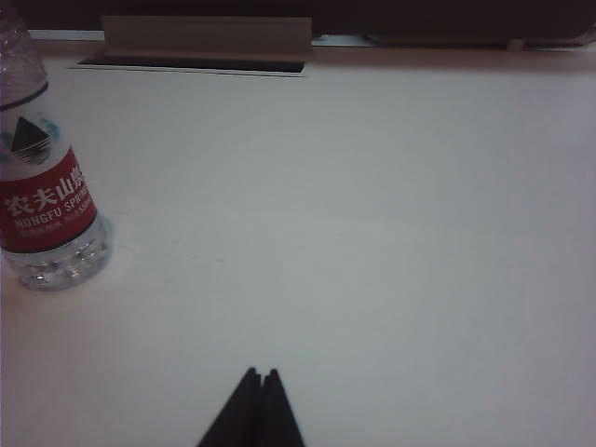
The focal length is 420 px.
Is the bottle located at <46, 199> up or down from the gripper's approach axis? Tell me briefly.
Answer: Go down.
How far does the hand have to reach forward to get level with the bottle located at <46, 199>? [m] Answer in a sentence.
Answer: In the gripper's forward direction, the gap from the tips to the bottle located at <46, 199> measures 0.160 meters.
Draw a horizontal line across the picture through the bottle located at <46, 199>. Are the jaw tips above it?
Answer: No.
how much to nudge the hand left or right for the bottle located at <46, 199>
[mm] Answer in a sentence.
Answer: For the fingers to line up with the bottle located at <46, 199>, the hand should shift 149 millimeters to the left.
